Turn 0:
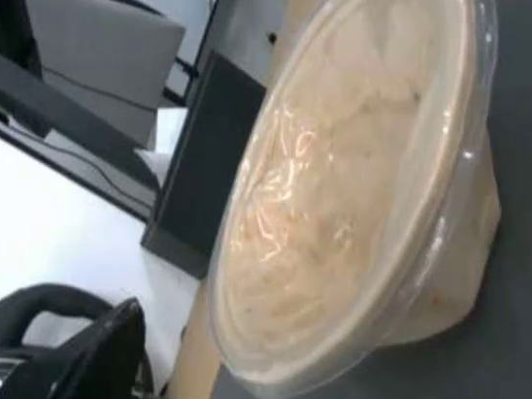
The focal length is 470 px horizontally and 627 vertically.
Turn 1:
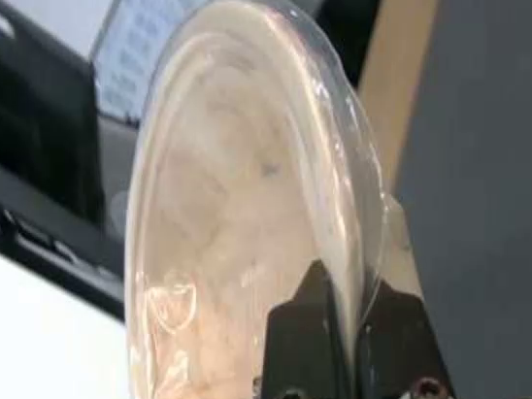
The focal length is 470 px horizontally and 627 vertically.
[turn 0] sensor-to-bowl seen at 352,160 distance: 225 mm
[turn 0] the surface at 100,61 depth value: 1724 mm
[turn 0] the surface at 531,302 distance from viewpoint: 153 mm
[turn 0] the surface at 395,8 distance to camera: 194 mm
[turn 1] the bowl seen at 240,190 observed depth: 187 mm
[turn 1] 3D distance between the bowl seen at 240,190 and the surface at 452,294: 266 mm
